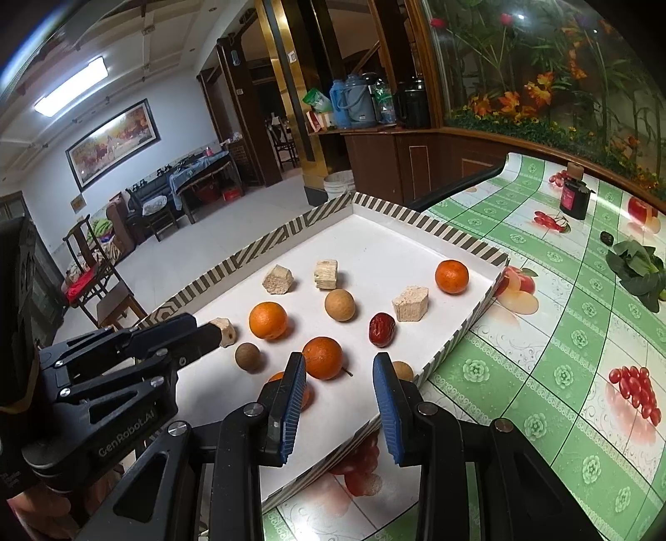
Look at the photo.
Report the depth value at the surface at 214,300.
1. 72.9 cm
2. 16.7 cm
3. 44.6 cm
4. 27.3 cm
4
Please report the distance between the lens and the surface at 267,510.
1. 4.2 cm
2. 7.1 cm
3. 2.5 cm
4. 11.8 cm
4
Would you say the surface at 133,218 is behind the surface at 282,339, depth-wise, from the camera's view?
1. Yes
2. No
1
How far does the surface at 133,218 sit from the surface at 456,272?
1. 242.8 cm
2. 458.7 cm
2
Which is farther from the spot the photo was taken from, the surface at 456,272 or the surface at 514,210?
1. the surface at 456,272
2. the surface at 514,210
2
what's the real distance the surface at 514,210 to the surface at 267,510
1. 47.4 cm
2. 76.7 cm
1
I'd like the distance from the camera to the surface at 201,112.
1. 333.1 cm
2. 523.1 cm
1
